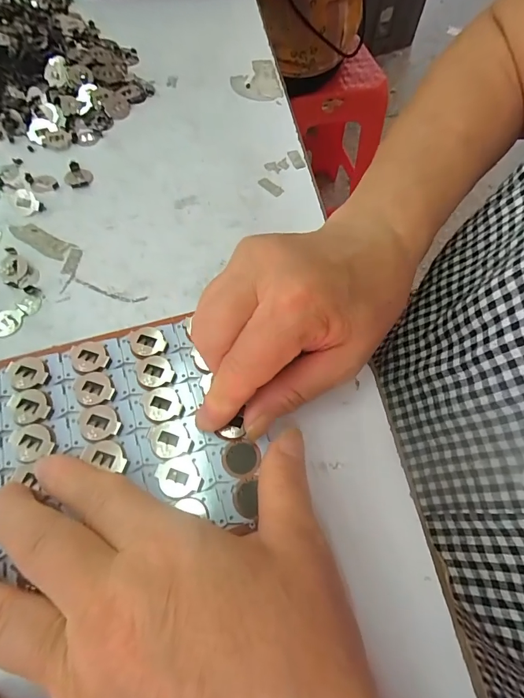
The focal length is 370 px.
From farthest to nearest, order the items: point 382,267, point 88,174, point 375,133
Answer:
point 375,133 → point 88,174 → point 382,267

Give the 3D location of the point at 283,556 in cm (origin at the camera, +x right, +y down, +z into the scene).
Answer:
(0.7, 6.8, 12.2)

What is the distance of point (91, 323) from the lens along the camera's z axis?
207 mm

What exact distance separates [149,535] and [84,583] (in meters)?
0.02

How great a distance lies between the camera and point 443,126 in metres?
0.22

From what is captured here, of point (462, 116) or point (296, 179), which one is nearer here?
point (462, 116)

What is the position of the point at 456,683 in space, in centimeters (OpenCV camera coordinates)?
(7.5, 13.0, 14.4)

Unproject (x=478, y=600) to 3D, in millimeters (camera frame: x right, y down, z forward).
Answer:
(107, 125, 184)

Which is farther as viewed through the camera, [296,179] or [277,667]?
[296,179]

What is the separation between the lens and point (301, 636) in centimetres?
9.9

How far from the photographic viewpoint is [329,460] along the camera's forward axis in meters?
0.18

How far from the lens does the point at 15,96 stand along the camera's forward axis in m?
0.28

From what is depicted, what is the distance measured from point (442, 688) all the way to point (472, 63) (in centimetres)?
33.4

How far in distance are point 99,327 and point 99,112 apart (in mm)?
188

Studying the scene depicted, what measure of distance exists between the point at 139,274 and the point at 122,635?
0.18 m

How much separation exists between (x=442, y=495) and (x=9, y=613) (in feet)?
0.67

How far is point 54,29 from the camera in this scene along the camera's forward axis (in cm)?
30.5

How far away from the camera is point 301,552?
4.92 inches

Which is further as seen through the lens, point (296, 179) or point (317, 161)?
point (317, 161)

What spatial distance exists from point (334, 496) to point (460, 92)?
0.25 metres

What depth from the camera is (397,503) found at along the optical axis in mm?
172

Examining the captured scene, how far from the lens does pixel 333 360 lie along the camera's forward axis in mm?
168

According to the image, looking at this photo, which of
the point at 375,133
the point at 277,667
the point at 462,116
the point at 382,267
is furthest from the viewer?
the point at 375,133
